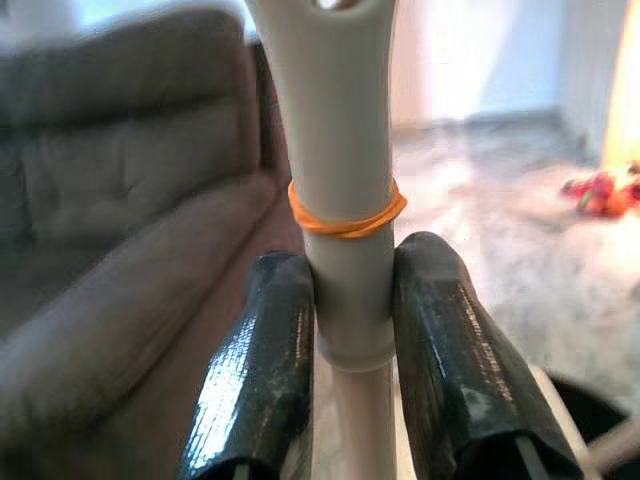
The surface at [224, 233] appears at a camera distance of 0.843 meters.
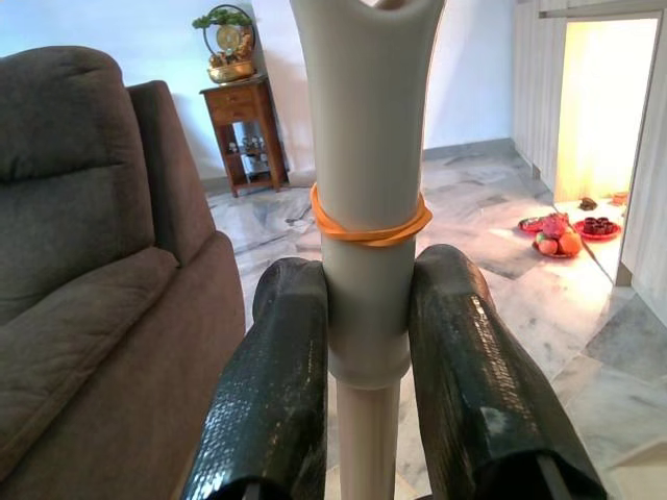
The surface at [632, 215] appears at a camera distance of 1.221 meters.
